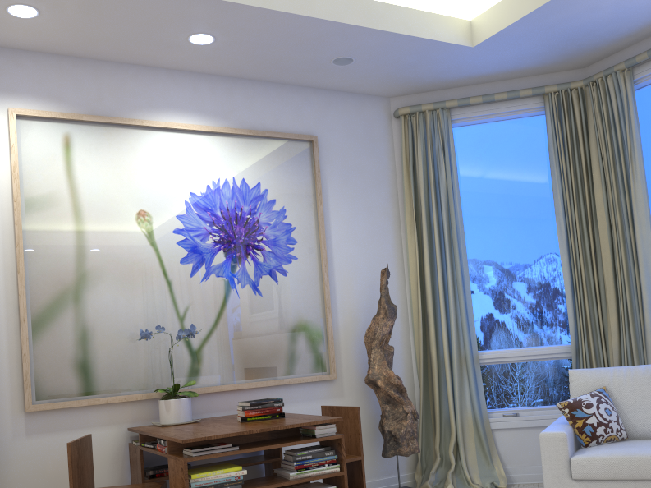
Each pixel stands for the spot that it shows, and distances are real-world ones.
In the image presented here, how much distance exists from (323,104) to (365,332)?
55.9 inches

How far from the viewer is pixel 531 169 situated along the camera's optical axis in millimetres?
4578

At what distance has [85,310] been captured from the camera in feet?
12.0

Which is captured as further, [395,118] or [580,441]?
[395,118]

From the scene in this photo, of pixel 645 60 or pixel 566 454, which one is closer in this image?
pixel 566 454

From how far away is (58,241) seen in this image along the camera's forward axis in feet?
12.0

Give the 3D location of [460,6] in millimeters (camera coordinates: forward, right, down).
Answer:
(4157, 755, -1318)

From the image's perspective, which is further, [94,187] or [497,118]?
[497,118]

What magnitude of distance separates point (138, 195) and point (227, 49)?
2.91ft

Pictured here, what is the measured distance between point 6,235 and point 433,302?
2.42m

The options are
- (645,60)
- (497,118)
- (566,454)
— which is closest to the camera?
(566,454)

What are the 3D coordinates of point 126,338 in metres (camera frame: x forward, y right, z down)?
(3.73, -1.01, 0.48)

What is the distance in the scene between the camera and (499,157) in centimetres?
464

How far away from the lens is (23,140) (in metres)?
3.67

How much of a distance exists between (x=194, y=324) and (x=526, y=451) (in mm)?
2139

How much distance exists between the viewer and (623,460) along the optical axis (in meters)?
3.05

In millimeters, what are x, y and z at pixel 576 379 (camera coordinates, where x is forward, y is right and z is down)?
(3632, 1290, 691)

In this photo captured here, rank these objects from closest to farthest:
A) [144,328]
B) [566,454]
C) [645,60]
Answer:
[566,454] → [144,328] → [645,60]

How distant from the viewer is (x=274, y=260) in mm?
4200

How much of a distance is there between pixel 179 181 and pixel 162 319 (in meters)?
0.75

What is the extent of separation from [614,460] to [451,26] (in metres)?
2.39

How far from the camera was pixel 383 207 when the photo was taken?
15.2 feet

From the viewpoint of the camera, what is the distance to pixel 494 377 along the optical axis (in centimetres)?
442
